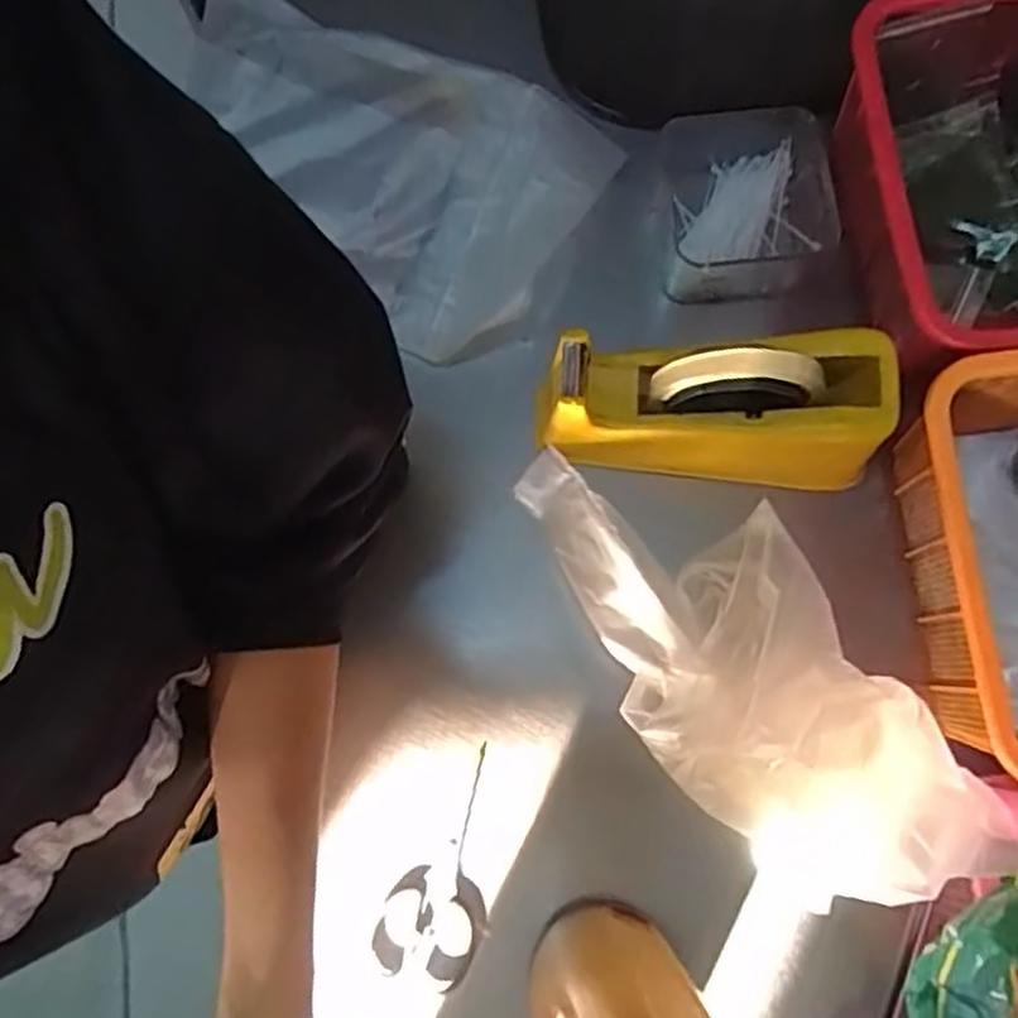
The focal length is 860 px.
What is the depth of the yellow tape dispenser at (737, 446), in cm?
48.5
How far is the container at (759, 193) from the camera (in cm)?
55.6
